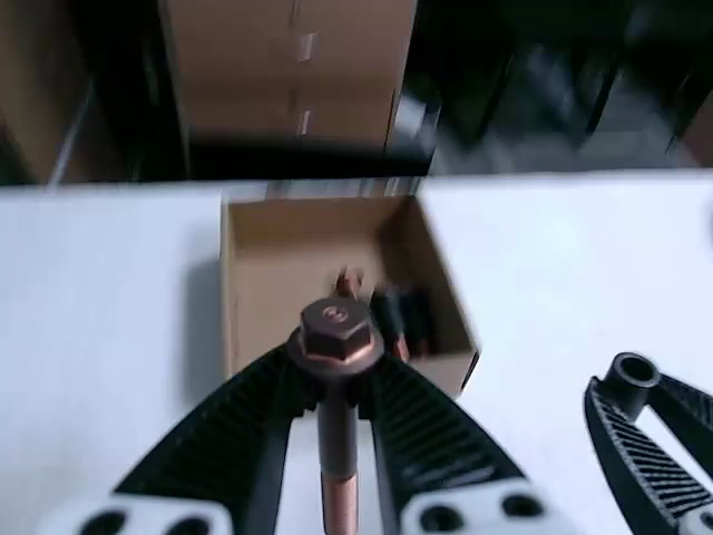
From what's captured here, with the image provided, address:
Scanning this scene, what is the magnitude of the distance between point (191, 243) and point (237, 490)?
36.1 cm

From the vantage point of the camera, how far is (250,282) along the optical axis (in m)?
0.390

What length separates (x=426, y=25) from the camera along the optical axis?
1.863 meters

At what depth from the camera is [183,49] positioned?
101.6cm

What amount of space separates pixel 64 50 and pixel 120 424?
1204 mm

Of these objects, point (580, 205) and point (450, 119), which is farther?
point (450, 119)

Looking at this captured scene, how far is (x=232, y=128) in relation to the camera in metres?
1.171

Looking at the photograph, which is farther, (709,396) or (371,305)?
(371,305)

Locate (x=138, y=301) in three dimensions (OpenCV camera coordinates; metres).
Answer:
(-0.161, 0.026, 0.372)

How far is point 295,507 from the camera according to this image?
284 mm

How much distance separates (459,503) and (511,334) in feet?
1.074

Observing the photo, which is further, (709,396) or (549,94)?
(549,94)

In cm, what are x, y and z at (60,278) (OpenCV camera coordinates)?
(-22.3, 0.9, 37.9)

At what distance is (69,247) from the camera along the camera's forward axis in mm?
400

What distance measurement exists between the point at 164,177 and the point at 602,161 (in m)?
1.539

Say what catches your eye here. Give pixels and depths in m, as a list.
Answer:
- sleeve (635, 373): 0.203 m
- copper bolt (334, 324): 0.118 m

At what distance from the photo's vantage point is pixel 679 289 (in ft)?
1.436

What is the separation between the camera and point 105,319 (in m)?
0.359
